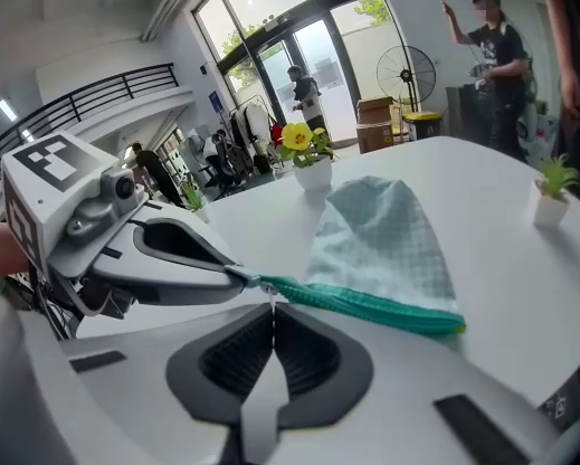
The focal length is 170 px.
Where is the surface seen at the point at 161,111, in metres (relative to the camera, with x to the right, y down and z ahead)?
(-2.889, -2.739, 2.611)

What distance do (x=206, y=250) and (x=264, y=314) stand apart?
0.07 m

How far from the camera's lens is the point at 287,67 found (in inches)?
89.63

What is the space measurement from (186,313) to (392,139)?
260.7cm

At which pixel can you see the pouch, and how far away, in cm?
(381,235), 17.5 cm

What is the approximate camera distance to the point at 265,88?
262.2 cm

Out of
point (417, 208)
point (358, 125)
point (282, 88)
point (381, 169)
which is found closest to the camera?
point (417, 208)

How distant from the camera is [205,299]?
0.330ft

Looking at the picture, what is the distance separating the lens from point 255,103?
2828mm

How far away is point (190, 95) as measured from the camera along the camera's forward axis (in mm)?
3003

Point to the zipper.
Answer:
(364,306)

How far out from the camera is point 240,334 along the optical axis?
73mm

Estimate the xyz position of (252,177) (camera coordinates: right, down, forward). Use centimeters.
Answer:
(-83.0, -122.0, 351.0)

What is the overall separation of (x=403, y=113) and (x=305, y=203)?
2.62m

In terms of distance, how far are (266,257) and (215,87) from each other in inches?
168.78

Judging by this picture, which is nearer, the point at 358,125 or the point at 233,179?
the point at 358,125

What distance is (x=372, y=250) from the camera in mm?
176

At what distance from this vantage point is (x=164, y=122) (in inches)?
141.78

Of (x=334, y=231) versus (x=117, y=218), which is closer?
(x=117, y=218)
